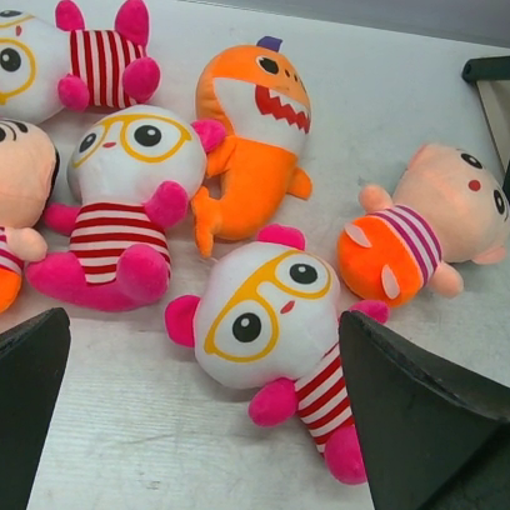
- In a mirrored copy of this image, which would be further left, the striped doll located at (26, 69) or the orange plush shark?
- the orange plush shark
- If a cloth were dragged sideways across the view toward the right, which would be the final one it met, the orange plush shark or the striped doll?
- the orange plush shark
